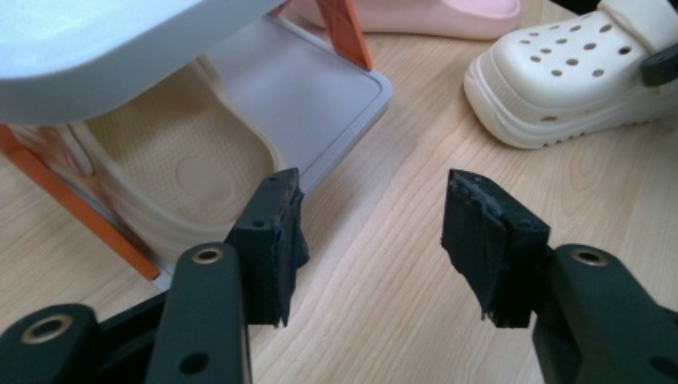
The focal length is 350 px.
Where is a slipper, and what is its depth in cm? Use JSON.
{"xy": [554, 87], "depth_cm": 26.2}
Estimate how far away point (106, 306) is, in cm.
19.7
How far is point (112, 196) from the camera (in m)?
0.17
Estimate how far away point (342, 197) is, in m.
0.26
